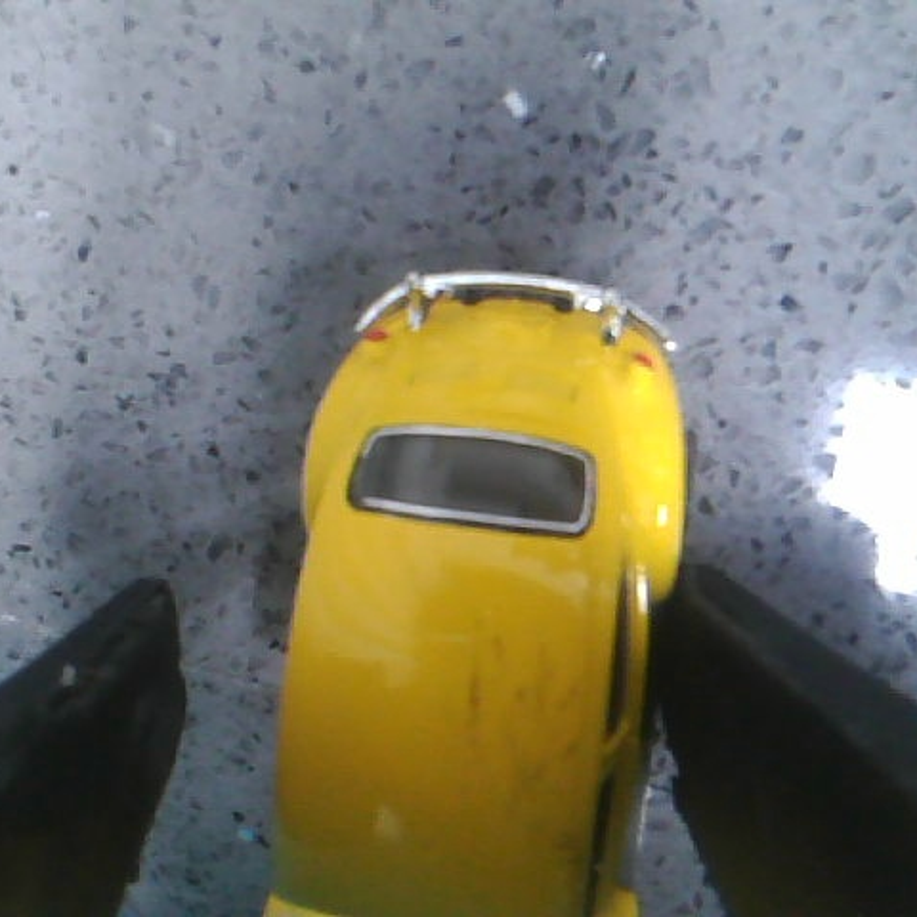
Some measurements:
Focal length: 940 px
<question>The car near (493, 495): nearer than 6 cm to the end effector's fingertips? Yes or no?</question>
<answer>Yes</answer>
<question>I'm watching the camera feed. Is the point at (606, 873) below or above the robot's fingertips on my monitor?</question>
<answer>Below</answer>
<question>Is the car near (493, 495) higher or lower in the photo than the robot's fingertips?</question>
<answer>Higher</answer>
